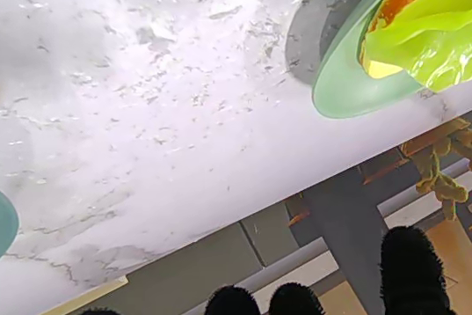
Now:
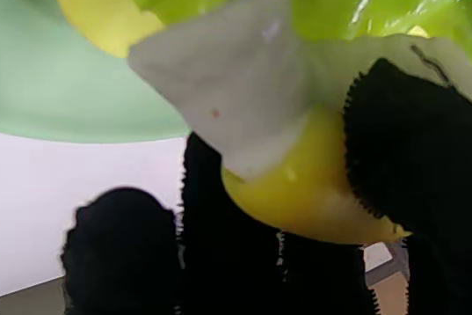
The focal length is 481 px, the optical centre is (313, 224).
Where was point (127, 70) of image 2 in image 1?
[375, 82]
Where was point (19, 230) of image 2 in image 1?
[285, 166]
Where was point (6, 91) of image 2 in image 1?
[340, 103]
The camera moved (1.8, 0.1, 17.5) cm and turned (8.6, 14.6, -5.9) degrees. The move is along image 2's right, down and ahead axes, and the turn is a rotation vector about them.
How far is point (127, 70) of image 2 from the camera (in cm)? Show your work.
In image 1: (375, 82)
Lens distortion: small
With the camera's turn undone = (375, 82) rotated by (-8.6, -14.6, 5.9) degrees = (262, 159)
Parallax in x = 262 - 127 = 135 px
Pixels from centre = 262 - 313 = -51 px
Depth = (focal length * move right - pixels from centre * move ahead) / parallax = (481 * 1.8 - (-51) * 17.5) / 135 = (865.8 - (-892.5)) / 135 = 1758.3 / 135 = 13.0 cm
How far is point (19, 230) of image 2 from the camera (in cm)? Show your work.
In image 1: (285, 166)
Lens distortion: small
With the camera's turn undone = (285, 166) rotated by (-8.6, -14.6, 5.9) degrees = (161, 229)
Parallax in x = 161 - 19 = 142 px
Pixels from centre = 161 - 313 = -152 px
Depth = (focal length * move right - pixels from centre * move ahead) / parallax = (481 * 1.8 - (-152) * 17.5) / 142 = (865.8 - (-2660)) / 142 = 3525.8 / 142 = 24.8 cm
